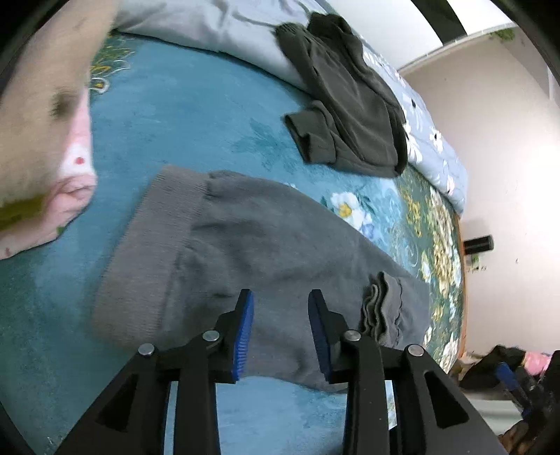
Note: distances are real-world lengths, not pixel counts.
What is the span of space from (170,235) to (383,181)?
0.41 metres

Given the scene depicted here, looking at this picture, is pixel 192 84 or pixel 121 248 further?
pixel 192 84

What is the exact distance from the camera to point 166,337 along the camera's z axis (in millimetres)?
119

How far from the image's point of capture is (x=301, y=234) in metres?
0.20

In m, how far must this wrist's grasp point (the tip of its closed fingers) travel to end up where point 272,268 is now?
0.05

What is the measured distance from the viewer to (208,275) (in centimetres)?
14.2

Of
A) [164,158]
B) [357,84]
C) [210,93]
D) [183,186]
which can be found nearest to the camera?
[183,186]

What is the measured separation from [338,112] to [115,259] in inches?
13.92

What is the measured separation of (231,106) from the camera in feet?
0.75

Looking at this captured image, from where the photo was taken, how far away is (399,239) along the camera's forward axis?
1.296ft

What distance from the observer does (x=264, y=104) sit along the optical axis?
26.0 cm

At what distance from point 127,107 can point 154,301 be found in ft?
0.66

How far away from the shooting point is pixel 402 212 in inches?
17.02

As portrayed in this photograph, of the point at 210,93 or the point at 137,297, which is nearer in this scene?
the point at 137,297

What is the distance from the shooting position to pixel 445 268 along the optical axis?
596 mm

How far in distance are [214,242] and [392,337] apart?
0.28m

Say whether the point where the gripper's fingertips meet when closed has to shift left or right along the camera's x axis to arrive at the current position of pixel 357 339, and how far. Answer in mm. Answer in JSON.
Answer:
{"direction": "right", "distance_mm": 30}

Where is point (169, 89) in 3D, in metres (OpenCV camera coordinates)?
(-0.129, -0.178, 0.183)

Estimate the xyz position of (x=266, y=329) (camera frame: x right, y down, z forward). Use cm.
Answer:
(-1.1, 7.7, 17.7)

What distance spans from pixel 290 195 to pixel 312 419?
0.896 ft

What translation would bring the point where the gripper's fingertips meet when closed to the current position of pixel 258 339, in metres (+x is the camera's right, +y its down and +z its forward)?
(-0.018, 0.051, 0.042)

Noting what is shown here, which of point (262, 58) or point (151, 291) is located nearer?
point (151, 291)

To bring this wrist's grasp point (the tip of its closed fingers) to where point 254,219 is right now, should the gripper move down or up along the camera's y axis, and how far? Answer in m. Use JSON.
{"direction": "up", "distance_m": 0.052}

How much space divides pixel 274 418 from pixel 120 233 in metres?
0.24

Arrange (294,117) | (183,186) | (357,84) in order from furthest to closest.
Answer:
(357,84), (294,117), (183,186)

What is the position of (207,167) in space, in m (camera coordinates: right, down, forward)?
(-0.073, -0.075, 0.202)

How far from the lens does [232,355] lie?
2.74 inches
